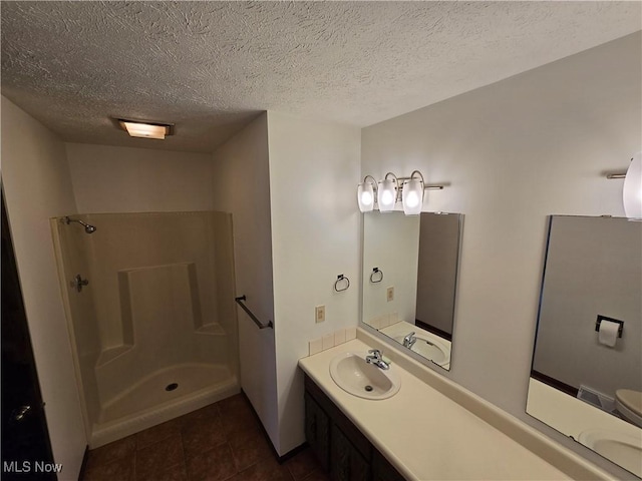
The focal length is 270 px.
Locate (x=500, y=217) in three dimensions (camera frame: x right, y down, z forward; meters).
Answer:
(0.80, -0.10, 1.21)

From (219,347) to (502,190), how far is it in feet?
9.43

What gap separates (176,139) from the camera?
84.7 inches

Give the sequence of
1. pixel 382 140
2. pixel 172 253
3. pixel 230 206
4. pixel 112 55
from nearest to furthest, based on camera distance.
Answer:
pixel 112 55 → pixel 382 140 → pixel 230 206 → pixel 172 253

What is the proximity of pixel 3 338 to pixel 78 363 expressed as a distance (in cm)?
97

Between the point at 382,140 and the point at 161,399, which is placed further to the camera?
the point at 161,399

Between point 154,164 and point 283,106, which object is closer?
point 283,106

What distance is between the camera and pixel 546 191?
3.50 feet

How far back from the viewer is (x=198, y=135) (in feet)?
6.70

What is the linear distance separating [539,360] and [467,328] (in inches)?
11.8

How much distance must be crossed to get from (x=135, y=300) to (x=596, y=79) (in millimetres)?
3490

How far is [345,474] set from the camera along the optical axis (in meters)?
1.51

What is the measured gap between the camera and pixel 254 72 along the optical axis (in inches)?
42.4

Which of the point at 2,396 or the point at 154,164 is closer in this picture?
the point at 2,396

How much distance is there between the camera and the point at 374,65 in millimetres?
1042

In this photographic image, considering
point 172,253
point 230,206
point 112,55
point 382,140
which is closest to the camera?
point 112,55

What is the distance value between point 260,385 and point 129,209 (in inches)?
78.2

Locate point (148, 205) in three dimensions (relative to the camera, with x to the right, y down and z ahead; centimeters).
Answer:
(-166, -33, 261)

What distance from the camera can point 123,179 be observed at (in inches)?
97.0

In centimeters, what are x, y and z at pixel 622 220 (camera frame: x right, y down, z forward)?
(101, -7, 91)

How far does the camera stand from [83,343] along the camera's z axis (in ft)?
6.89

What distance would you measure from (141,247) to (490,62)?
3036mm

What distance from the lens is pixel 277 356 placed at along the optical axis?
1785 millimetres
